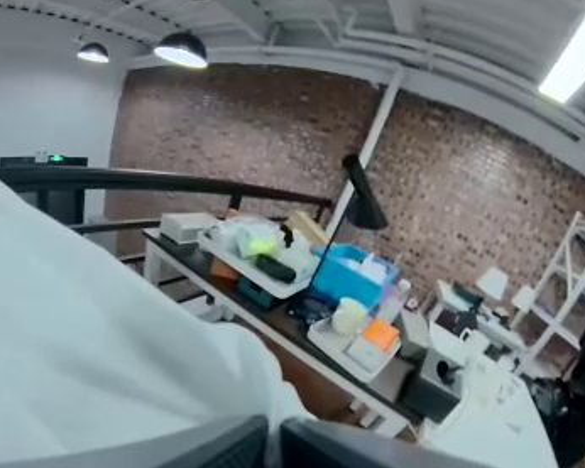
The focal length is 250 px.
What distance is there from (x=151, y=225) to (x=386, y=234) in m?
2.252

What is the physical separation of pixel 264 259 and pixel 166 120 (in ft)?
15.243

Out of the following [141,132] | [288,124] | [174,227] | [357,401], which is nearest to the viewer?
[174,227]

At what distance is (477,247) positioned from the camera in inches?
87.93

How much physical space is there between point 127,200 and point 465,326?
605.3 centimetres

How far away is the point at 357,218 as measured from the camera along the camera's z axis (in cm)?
75.9

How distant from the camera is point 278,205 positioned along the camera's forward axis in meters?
3.262

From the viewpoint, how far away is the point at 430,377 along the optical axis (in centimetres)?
52.0

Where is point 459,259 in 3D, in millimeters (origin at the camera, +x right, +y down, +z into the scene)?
(1650, 187, 2312)

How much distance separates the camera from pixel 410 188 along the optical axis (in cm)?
253.8

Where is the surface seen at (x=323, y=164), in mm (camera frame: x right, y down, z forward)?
(358, -800, 2983)

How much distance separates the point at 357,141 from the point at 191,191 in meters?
2.118

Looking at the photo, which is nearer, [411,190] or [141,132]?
[411,190]

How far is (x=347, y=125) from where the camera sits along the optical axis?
2.842 m

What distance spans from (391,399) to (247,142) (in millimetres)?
3471

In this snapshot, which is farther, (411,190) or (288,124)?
(288,124)

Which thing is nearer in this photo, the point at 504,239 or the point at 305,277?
the point at 305,277

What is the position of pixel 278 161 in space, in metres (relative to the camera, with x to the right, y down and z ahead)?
(-0.173, -0.918, 3.254)

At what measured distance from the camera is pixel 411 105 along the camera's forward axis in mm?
2504

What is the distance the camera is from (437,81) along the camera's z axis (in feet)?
7.608

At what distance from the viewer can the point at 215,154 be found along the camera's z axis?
3.737m

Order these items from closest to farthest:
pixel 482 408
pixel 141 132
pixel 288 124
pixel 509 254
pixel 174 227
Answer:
pixel 482 408, pixel 174 227, pixel 509 254, pixel 288 124, pixel 141 132

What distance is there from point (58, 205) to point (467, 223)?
24.219ft
